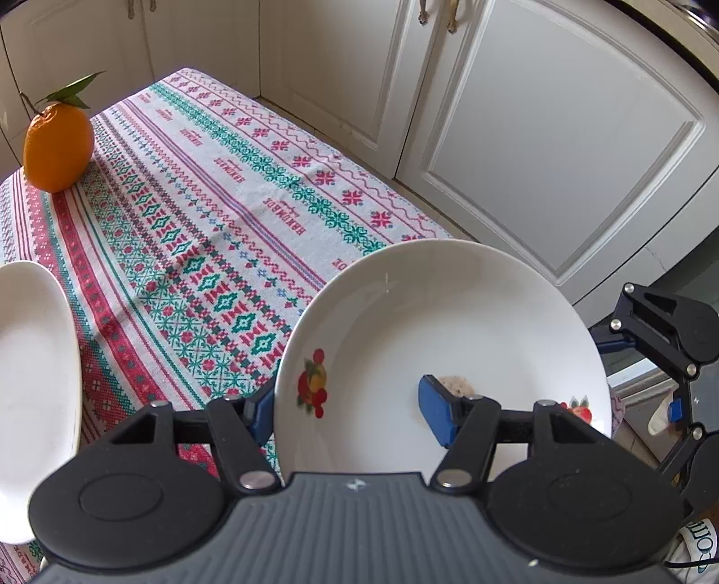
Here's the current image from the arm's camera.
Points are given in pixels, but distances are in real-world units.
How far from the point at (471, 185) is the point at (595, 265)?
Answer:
about 0.350 m
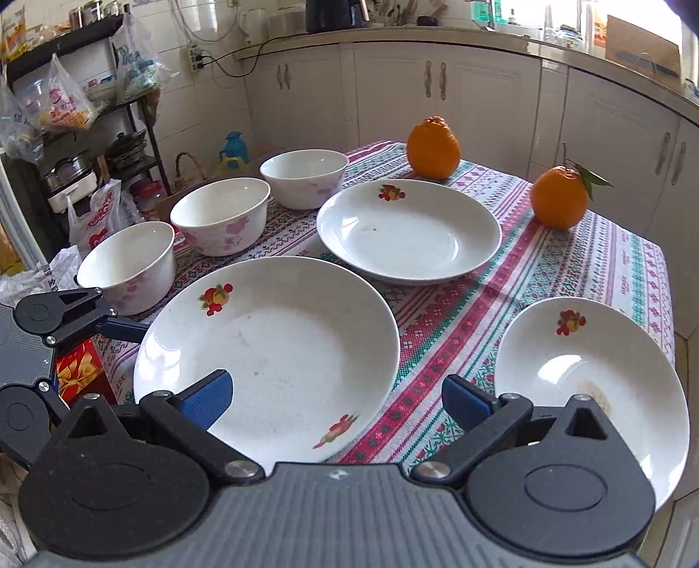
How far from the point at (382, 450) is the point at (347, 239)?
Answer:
about 0.210 m
